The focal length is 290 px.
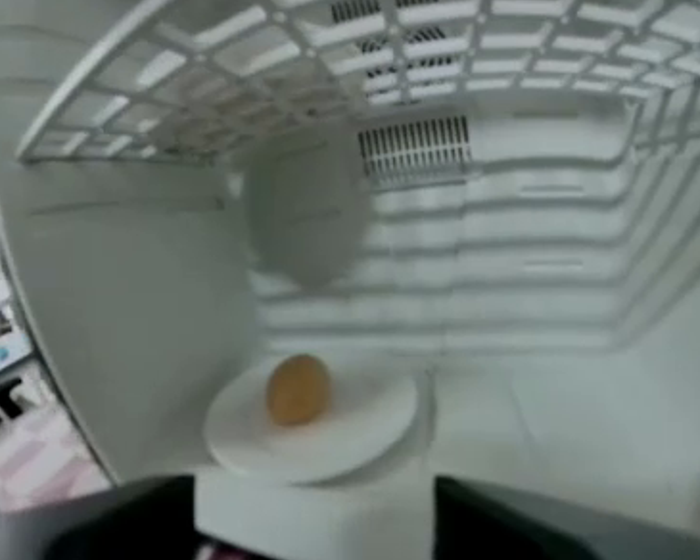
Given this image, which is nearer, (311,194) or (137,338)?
(137,338)

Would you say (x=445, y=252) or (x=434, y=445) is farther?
(x=445, y=252)

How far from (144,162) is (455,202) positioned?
0.227 m

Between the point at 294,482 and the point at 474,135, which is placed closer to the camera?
the point at 294,482

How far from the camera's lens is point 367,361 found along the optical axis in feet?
0.819

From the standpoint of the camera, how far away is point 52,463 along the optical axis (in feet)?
0.604

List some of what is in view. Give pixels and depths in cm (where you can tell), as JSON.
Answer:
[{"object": "wire shelf", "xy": [453, 52]}, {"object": "white plate", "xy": [344, 438], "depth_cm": 16.0}]

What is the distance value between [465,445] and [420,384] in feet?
0.219

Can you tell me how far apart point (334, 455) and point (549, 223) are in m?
0.229

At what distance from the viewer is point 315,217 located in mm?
254

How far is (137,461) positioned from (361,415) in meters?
0.154

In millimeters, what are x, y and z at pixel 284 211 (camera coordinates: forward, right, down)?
(258, -57, -62)

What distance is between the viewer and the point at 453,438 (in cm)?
15.1

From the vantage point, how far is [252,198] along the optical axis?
0.853 ft

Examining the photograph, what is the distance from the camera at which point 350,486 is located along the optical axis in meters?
0.126

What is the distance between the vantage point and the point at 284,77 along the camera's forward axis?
0.134 metres

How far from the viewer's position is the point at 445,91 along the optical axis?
17.0 centimetres

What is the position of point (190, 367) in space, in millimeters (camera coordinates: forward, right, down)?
(188, -119, 62)
